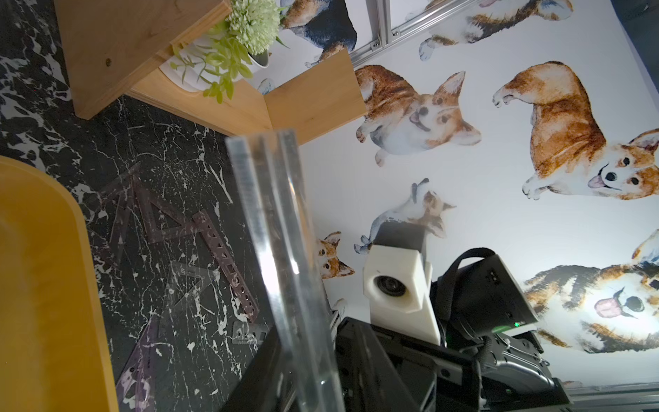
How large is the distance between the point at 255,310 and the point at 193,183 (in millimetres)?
244

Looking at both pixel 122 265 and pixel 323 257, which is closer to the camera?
pixel 122 265

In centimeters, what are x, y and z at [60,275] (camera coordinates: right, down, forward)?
(-22.1, 5.4, 18.7)

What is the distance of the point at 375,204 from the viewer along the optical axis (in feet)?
2.553

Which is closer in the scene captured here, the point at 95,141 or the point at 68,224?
the point at 68,224

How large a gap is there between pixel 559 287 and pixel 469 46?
68.0 cm

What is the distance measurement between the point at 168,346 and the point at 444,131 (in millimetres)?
793

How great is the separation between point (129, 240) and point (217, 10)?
0.256 metres

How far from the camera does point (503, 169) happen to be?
683 millimetres

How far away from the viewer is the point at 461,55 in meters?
0.708

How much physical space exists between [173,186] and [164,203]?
3.4 centimetres

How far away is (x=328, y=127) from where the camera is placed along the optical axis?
543 mm

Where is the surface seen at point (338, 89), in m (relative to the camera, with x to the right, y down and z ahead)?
(0.019, -0.249, 0.533)

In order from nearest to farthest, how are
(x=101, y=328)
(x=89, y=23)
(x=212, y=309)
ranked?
(x=101, y=328) → (x=89, y=23) → (x=212, y=309)

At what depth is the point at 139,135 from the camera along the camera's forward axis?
326 millimetres

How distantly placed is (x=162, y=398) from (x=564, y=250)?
0.906 metres

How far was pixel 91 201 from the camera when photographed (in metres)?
0.251

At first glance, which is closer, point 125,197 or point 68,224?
point 68,224

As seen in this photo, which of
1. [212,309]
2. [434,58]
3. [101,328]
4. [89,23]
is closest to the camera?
[101,328]

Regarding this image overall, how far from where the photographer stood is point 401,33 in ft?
2.386

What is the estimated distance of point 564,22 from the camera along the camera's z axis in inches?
25.05

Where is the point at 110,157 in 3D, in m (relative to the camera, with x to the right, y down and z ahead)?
(-0.272, -0.056, 0.282)

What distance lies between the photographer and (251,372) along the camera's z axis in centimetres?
7.0
